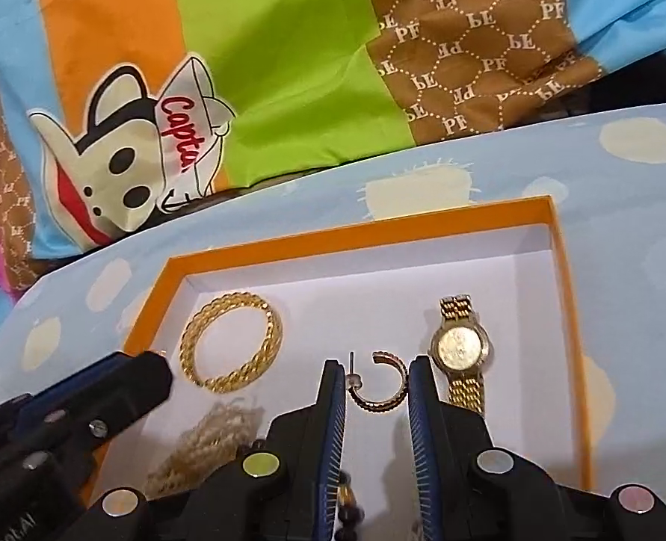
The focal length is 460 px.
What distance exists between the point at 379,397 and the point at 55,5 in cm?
42.3

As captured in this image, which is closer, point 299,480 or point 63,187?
point 299,480

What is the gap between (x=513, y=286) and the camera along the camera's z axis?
18.7cm

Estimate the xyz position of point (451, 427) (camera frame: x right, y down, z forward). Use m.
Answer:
(0.024, 0.032, 0.089)

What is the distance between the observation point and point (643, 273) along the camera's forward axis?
163 mm

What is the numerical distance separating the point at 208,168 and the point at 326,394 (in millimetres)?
291

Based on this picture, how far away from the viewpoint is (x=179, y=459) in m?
0.186

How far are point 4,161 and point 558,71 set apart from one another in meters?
0.576

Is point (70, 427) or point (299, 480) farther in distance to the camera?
point (70, 427)

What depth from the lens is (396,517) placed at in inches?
5.67

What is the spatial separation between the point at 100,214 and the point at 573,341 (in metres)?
0.383

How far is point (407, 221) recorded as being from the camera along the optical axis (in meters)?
0.204

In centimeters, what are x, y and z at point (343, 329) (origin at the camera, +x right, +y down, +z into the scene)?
(0.5, 2.7, 21.0)

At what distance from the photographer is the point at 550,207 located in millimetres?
173

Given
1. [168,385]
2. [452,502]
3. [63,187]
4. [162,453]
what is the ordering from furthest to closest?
1. [63,187]
2. [162,453]
3. [168,385]
4. [452,502]

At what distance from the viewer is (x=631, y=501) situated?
59 millimetres

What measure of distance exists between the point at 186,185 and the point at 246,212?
0.078 m

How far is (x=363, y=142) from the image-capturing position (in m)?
0.318

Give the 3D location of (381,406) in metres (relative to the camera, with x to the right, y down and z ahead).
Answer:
(0.018, 0.053, 0.176)

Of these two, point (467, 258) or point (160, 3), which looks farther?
point (160, 3)

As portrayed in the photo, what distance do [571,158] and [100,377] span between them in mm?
247

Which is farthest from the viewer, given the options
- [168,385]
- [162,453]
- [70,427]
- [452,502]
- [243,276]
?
[243,276]

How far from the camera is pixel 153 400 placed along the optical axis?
14.3 cm
